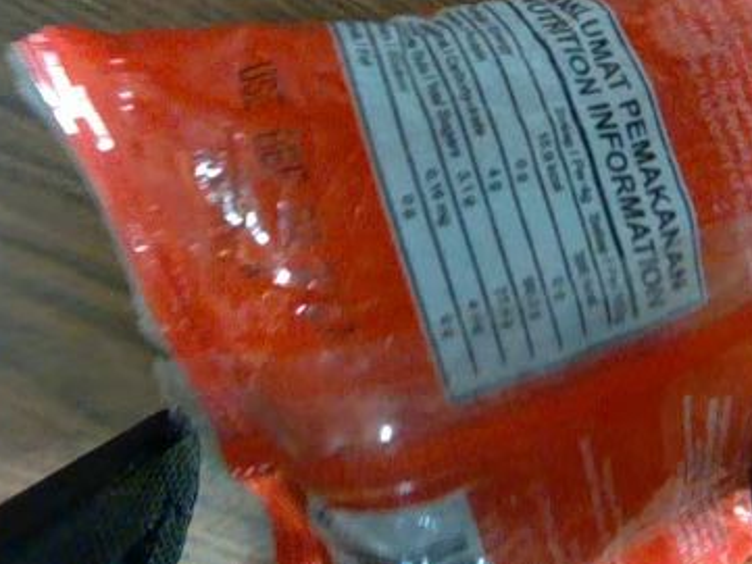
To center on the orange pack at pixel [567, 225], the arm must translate right.
